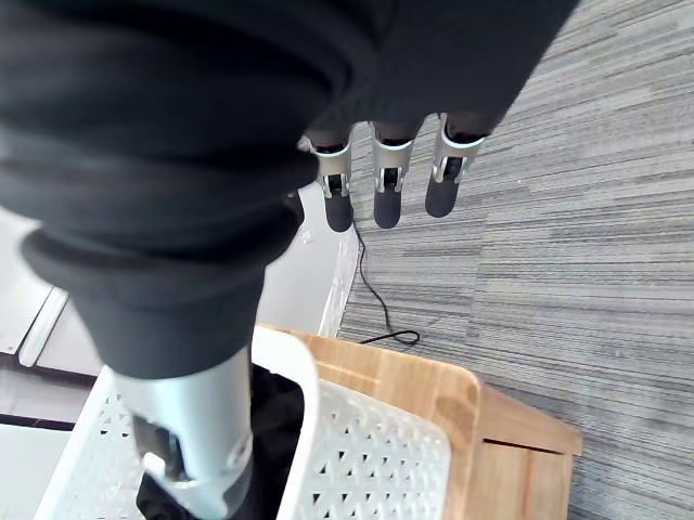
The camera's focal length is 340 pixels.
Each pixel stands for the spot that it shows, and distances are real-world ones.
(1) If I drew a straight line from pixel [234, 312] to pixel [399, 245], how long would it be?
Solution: Roughly 90.3 cm.
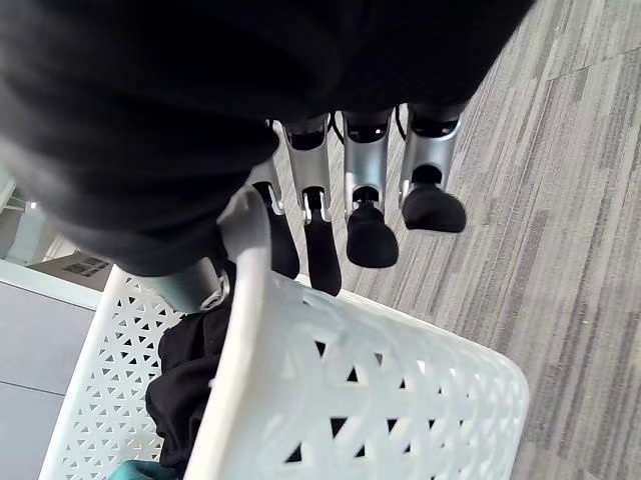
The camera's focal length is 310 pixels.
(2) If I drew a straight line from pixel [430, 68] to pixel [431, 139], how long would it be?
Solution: Roughly 4.4 cm.
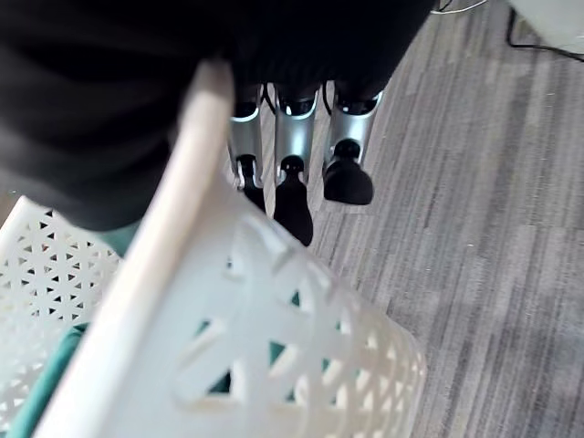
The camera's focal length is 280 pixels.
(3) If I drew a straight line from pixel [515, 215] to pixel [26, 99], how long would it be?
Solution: Roughly 73.4 cm.
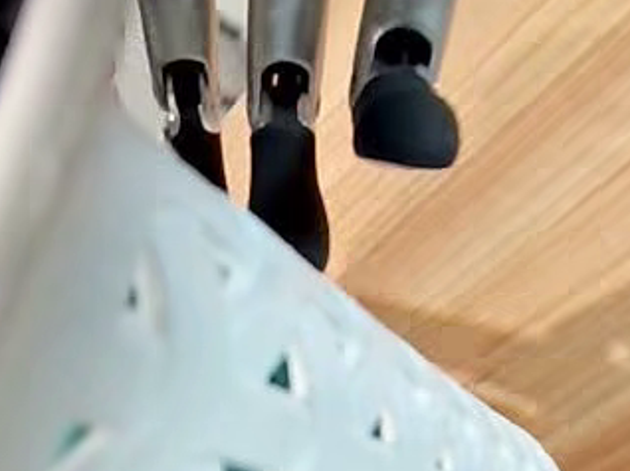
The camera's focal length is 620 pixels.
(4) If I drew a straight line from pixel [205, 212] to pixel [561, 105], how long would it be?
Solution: Roughly 29.3 cm.
